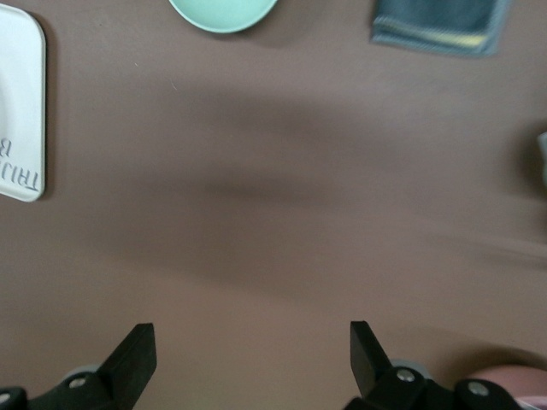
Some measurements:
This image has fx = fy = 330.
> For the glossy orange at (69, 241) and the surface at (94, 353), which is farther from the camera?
not in this picture
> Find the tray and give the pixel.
(22, 102)
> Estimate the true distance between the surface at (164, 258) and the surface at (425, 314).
38.0 centimetres
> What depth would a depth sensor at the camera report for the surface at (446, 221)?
40.1 centimetres
